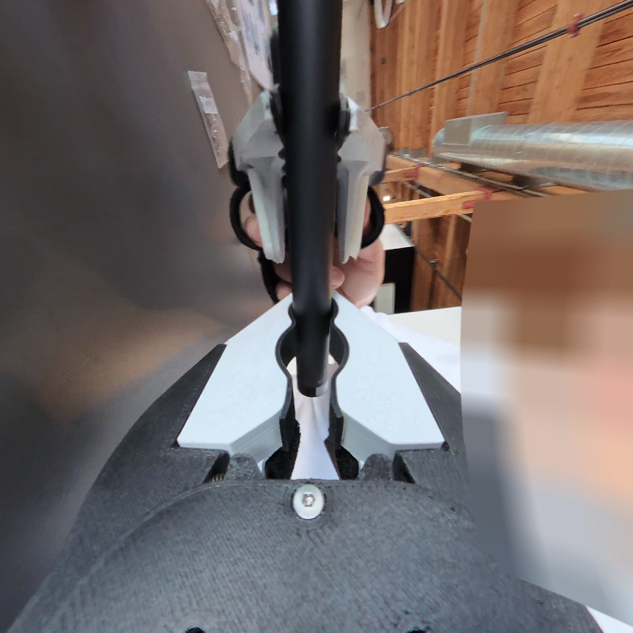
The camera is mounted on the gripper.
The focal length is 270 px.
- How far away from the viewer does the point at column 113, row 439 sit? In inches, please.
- The distance between the lens and the point at column 113, row 439 is 3.7 inches.
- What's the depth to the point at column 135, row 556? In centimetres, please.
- Seen from the camera, the point at column 135, row 556 lies at a depth of 4.4 centimetres.
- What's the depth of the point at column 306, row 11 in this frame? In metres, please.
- Looking through the camera, the point at column 306, row 11 is about 0.061 metres away.
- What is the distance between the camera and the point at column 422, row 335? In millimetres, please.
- Measured from the camera, the point at column 422, row 335 is 406 millimetres away.
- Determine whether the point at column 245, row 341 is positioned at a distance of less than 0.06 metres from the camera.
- No
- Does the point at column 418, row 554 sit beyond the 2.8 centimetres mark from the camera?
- Yes
